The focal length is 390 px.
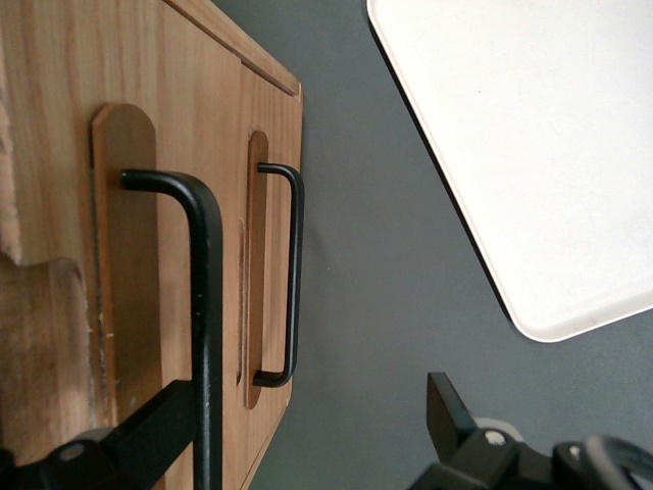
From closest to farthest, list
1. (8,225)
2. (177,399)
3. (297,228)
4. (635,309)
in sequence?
(8,225), (177,399), (297,228), (635,309)

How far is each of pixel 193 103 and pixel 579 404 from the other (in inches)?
17.53

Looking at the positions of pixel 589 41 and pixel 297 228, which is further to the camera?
pixel 589 41

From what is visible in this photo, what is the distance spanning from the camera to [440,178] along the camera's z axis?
0.380 meters

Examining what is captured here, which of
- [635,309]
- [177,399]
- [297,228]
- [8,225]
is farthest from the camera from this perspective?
[635,309]

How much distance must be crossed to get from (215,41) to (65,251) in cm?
14.2

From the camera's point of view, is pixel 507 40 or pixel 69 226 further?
pixel 507 40

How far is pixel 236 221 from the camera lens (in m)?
0.248

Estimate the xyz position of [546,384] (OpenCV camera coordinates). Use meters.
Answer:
(0.220, 0.142, 0.399)

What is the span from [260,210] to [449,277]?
0.211m

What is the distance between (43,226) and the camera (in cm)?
11.4

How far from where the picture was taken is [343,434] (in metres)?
0.452

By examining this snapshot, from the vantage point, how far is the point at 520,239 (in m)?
0.377

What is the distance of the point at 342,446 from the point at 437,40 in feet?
1.447

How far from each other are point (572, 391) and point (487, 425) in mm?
369

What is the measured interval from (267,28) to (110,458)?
39.2cm

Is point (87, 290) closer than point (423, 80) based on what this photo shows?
Yes

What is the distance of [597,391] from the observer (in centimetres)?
39.1

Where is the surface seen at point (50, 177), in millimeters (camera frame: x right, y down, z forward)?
(-83, -20, 116)

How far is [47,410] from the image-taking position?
0.121m

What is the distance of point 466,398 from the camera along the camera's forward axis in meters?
0.418

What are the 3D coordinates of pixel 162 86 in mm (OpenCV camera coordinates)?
(-71, -68, 165)

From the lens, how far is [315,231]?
0.412 metres
